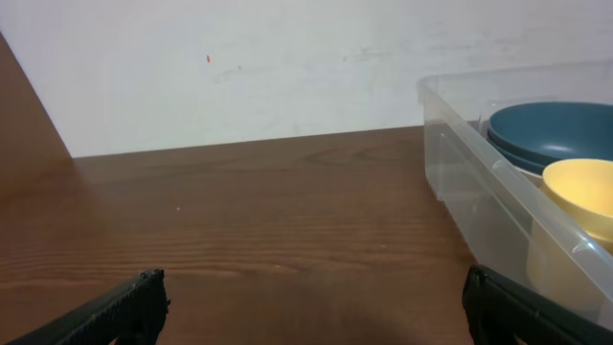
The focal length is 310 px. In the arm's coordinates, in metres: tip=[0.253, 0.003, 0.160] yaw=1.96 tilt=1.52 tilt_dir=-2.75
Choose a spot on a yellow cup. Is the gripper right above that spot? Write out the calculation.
Yellow cup: pixel (578, 178)
Going straight down, the gripper lands: below the image
Gap right in the image ≈ 0.196 m
Gap up in the image ≈ 0.130 m
Image right, in the arm's axes = (cos(yaw), sin(yaw)) = (cos(1.96), sin(1.96)) = (-0.379, 0.925)
Image up, in the arm's axes = (-sin(yaw), cos(yaw)) = (-0.925, -0.379)
Move = gap right * image right + gap up * image up = 0.196 * (-0.379, 0.925) + 0.130 * (-0.925, -0.379) = (-0.195, 0.132) m
Target = tip + move = (0.253, 0.003) + (-0.195, 0.132) = (0.058, 0.135) m
Distance to move = sqrt((-0.195)^2 + 0.132^2) = 0.235 m
Lined up (within 0.02 m)? 0.235 >= 0.02, so no
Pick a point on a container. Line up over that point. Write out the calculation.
Container: pixel (496, 205)
Going straight down, the gripper lands: below the image
Gap right in the image ≈ 0.139 m
Gap up in the image ≈ 0.127 m
Image right, in the arm's axes = (cos(yaw), sin(yaw)) = (cos(1.96), sin(1.96)) = (-0.379, 0.925)
Image up, in the arm's axes = (-sin(yaw), cos(yaw)) = (-0.925, -0.379)
Move = gap right * image right + gap up * image up = 0.139 * (-0.379, 0.925) + 0.127 * (-0.925, -0.379) = (-0.170, 0.080) m
Target = tip + move = (0.253, 0.003) + (-0.170, 0.080) = (0.083, 0.083) m
Distance to move = sqrt((-0.170)^2 + 0.080^2) = 0.188 m
Lined up before the move (within 0.02 m)? 0.188 >= 0.02, so no
